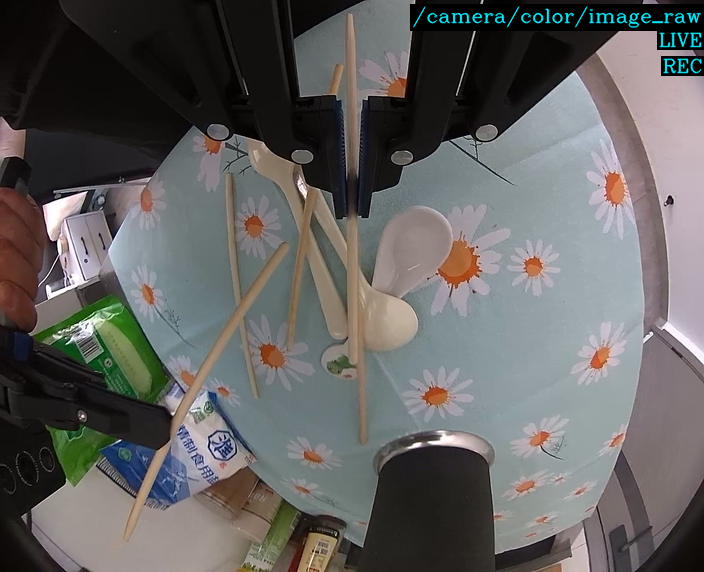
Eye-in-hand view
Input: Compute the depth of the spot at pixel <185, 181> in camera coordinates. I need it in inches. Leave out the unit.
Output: 7.1
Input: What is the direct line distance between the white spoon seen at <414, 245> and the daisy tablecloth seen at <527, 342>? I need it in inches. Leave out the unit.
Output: 4.4
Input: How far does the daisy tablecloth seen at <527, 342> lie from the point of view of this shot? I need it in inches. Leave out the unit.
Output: 6.3
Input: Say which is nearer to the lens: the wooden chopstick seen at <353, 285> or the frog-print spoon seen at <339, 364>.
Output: wooden chopstick
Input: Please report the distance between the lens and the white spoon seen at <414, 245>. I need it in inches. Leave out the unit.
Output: 5.4
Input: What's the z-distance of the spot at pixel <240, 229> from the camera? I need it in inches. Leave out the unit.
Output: 7.1
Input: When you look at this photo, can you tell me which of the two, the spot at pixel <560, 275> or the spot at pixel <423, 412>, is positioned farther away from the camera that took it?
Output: spot at pixel <423, 412>
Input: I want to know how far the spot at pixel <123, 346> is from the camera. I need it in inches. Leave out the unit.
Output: 8.8
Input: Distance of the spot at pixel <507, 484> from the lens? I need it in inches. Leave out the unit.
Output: 8.2
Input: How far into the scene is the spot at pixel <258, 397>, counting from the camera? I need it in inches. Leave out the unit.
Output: 9.0
